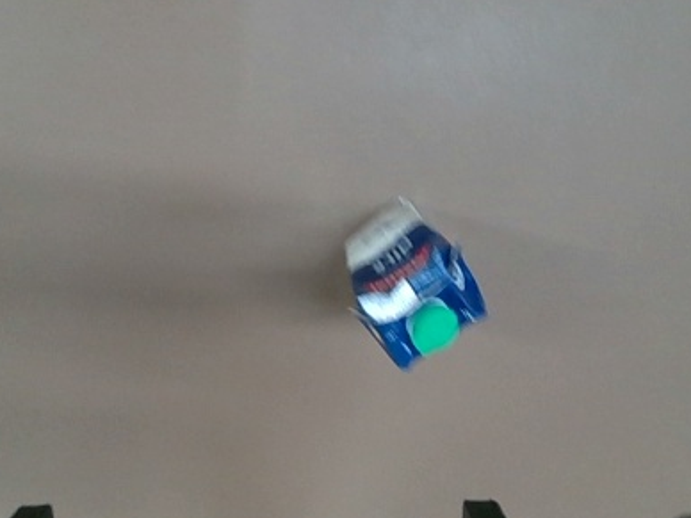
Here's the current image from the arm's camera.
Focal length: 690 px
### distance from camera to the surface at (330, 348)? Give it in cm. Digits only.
67.8

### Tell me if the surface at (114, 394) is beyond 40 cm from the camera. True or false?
true

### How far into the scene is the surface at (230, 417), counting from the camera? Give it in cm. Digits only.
69.1

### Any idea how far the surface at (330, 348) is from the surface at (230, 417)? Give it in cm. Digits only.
12.5

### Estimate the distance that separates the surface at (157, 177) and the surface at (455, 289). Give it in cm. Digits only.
31.3

